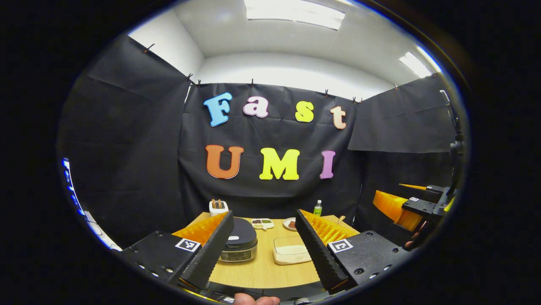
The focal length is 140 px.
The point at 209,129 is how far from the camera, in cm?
102.6 centimeters

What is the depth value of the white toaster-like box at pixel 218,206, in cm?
74.8 centimeters

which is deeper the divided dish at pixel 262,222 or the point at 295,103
the point at 295,103

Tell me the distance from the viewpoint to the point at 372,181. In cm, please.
93.4 centimeters

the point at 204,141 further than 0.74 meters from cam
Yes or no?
yes

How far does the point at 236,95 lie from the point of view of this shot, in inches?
42.1 inches

